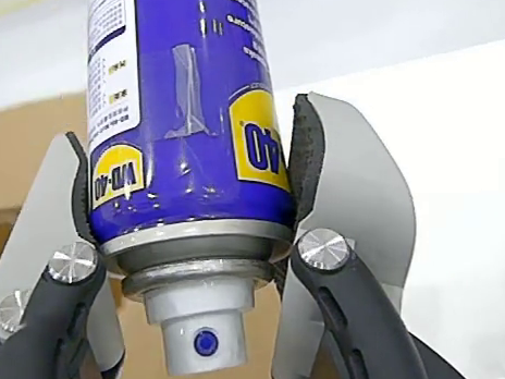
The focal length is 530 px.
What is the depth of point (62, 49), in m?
2.740
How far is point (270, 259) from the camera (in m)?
0.106
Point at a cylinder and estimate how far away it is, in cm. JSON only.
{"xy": [192, 210], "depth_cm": 9.6}
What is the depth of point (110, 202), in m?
0.099
